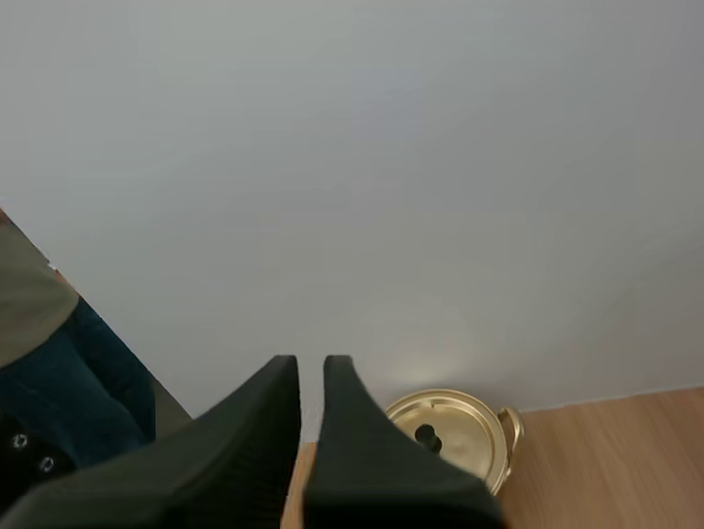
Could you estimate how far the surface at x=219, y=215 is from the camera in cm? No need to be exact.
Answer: Depth: 42 centimeters.
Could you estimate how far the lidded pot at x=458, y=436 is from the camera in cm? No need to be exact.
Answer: Depth: 48 centimeters.
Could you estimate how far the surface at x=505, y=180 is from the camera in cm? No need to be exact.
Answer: Depth: 40 centimeters.
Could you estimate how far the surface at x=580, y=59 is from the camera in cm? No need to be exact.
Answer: Depth: 33 centimeters.
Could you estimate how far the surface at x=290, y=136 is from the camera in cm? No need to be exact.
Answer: Depth: 37 centimeters.
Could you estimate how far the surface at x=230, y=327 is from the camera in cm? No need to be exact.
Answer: Depth: 53 centimeters.
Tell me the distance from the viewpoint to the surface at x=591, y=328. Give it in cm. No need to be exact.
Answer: Around 48 centimeters.
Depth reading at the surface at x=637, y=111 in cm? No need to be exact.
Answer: The camera is 35 centimeters from the surface at x=637, y=111.
